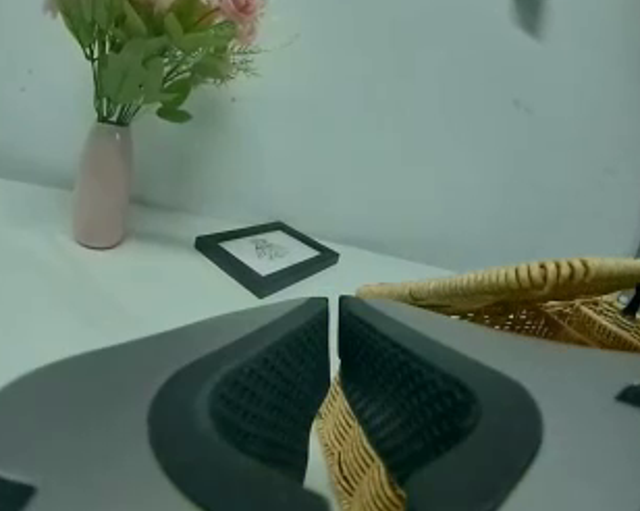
**Question:** Checking: how far is the spot at (x=237, y=131) from my camera right now?
**Answer:** 42.0 centimeters

**Question:** Where along the depth axis is the spot at (x=454, y=1), counting from the camera?
**Answer:** 39.7 centimeters

**Question:** depth from camera for the spot at (x=537, y=233)
**Answer:** 69.7 centimeters

**Question:** I want to know how far the spot at (x=354, y=275) is from the camera.
**Answer:** 43.6 centimeters

**Question:** depth of the spot at (x=622, y=241)
**Answer:** 89.9 centimeters

